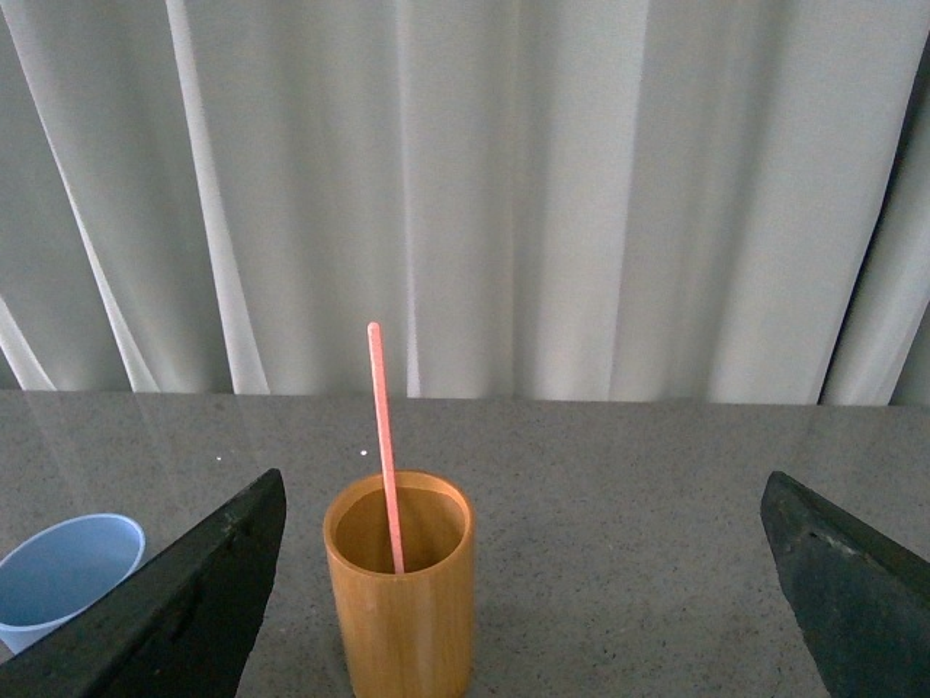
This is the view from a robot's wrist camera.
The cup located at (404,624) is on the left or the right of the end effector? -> left
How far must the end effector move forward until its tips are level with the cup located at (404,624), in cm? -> 11.1
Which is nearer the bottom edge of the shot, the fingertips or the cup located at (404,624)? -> the cup located at (404,624)
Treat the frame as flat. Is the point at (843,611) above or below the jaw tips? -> below
